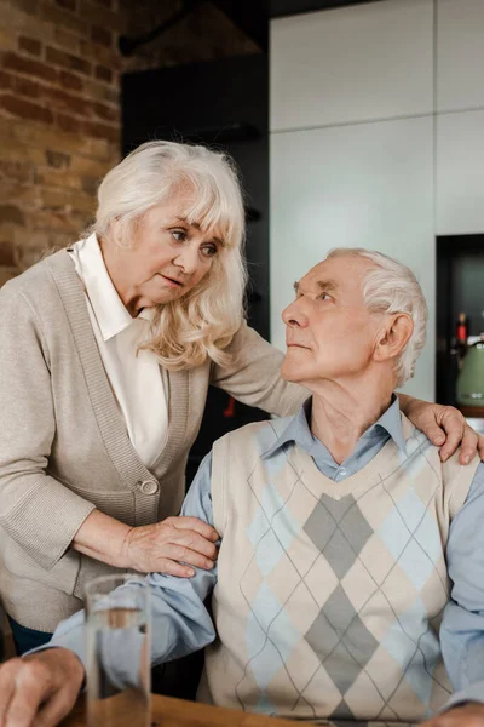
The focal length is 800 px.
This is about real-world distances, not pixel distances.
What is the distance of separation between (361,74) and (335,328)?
2059mm

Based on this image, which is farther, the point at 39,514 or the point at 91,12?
the point at 91,12

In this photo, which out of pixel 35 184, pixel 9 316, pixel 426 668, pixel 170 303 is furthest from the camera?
pixel 35 184

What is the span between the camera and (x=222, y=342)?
1.93 meters

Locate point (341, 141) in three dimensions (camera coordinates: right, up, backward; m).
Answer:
(0.41, 0.90, -3.27)

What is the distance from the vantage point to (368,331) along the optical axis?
1510 millimetres

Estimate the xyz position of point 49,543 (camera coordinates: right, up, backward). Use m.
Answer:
(-0.37, -0.34, -1.52)

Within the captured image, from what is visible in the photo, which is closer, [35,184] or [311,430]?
[311,430]

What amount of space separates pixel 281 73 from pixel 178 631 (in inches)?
102

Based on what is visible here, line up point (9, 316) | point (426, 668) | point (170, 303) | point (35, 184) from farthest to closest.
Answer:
point (35, 184) → point (170, 303) → point (9, 316) → point (426, 668)

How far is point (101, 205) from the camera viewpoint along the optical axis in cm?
178

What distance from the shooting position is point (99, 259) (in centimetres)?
175

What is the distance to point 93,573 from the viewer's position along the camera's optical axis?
1.66 metres

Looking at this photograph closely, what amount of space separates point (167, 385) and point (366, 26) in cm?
207

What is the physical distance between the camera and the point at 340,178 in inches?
129

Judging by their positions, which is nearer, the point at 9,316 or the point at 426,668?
the point at 426,668

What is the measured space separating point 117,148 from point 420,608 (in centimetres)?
284

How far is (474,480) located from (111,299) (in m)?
0.83

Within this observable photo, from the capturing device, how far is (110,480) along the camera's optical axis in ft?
5.61

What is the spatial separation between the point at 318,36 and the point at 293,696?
2721mm

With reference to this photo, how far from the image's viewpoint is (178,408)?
182cm

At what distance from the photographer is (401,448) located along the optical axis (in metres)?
1.45

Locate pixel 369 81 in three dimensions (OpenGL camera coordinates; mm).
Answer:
(509, 1123, -3203)
